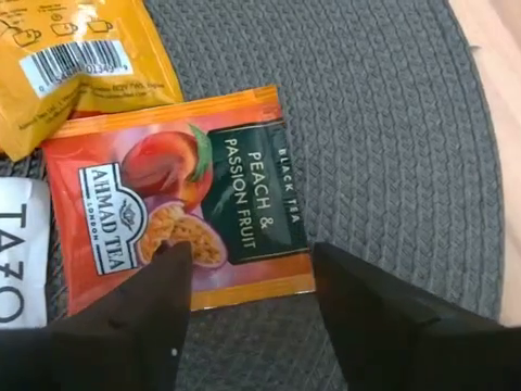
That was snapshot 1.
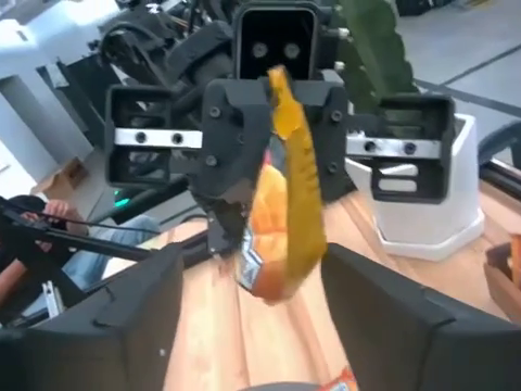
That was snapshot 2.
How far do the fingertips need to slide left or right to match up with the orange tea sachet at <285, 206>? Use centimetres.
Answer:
Approximately 0.6 cm to the right.
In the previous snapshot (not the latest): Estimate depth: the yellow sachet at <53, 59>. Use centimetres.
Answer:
Close to 10.7 cm.
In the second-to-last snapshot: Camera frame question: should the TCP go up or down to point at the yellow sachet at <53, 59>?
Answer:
Needs to go up.
